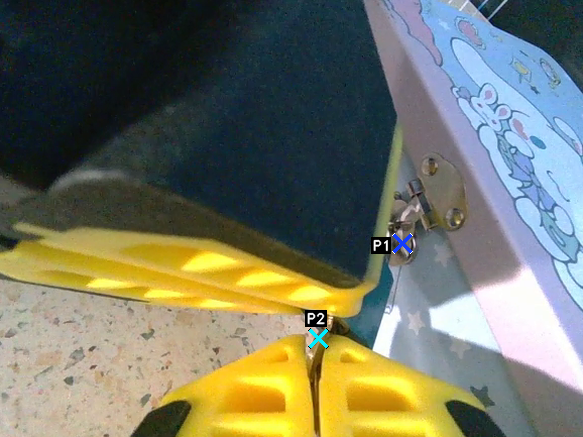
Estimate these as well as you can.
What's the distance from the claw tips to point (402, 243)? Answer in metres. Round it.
Around 0.04 m, I'd say.
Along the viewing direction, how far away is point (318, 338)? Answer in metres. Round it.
0.09 m from the camera.
